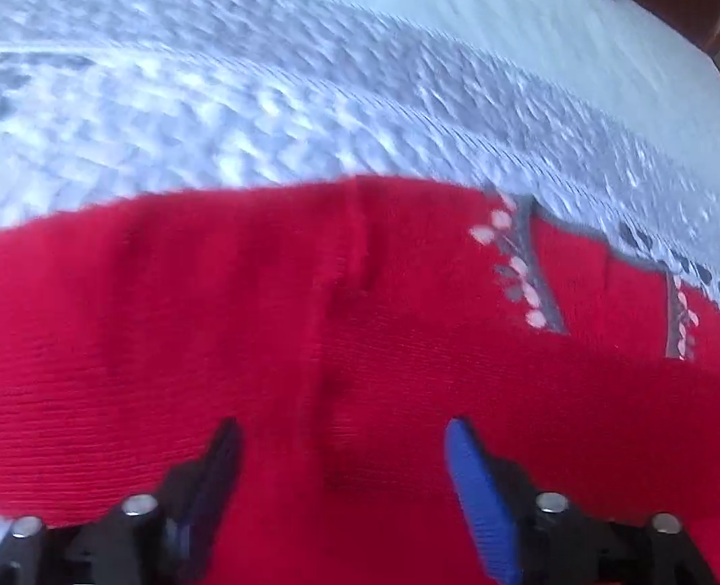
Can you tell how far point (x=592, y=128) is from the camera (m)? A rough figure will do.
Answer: 0.35
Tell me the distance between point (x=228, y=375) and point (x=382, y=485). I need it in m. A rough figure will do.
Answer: 0.07
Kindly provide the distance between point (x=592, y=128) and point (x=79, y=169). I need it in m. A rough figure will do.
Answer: 0.43
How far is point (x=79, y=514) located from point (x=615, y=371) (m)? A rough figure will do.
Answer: 0.27
